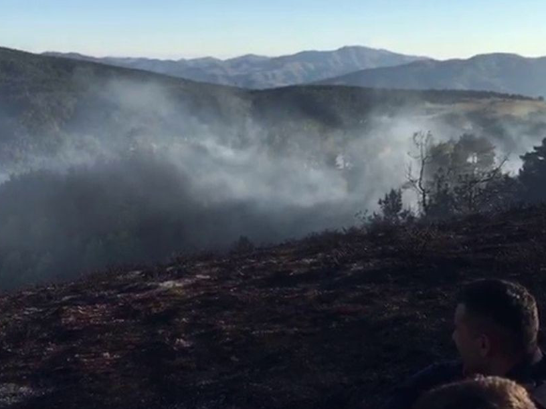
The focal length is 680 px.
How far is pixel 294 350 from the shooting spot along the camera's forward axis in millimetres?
8921

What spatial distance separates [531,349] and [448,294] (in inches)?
284

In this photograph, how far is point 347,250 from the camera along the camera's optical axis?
1447 centimetres

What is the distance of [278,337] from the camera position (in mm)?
9427

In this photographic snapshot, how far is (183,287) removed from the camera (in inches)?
523

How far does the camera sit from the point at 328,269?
13.2m

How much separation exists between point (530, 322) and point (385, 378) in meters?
4.68

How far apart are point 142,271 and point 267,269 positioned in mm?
3513

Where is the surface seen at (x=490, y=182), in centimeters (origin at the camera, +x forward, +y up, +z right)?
(4432, 145, 1395)

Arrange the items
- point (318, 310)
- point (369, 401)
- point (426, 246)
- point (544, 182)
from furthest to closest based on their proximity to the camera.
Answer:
1. point (544, 182)
2. point (426, 246)
3. point (318, 310)
4. point (369, 401)

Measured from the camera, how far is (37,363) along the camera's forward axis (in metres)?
9.53

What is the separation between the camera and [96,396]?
26.7 feet

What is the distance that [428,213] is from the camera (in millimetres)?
43495

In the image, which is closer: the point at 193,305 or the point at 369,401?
the point at 369,401

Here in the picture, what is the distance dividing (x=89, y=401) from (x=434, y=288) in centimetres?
564

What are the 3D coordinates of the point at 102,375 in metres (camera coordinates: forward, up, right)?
(8.80, -2.26, -2.24)

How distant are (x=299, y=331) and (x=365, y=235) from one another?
23.6 feet

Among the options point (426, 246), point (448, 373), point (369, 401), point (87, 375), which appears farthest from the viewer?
point (426, 246)

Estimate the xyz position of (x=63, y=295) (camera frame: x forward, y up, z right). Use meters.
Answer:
(14.30, -1.95, -4.49)

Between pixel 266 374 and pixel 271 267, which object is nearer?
pixel 266 374

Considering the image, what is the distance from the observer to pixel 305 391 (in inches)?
303

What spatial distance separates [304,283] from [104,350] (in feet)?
13.5

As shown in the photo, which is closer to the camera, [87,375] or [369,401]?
[369,401]
